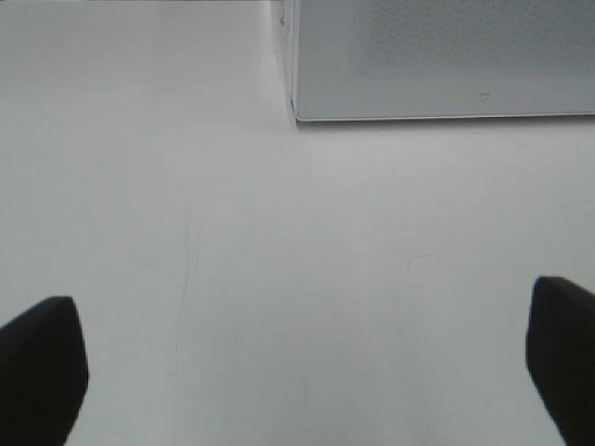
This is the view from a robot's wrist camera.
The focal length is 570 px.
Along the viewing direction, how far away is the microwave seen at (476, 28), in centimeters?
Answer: 45.7 centimeters.
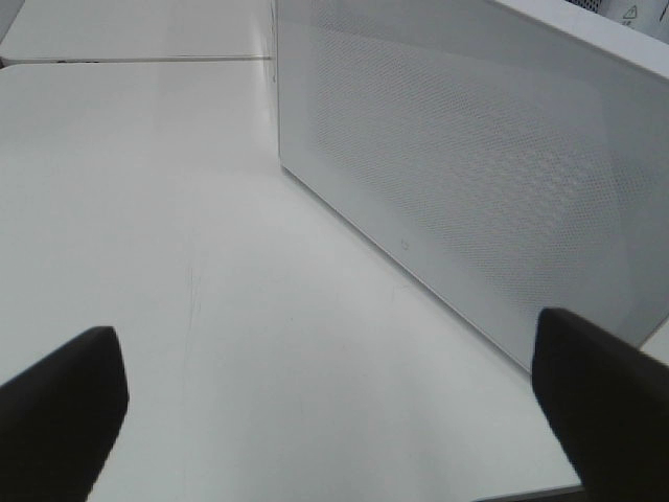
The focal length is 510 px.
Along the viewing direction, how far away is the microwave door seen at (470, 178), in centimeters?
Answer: 34.8 centimeters.
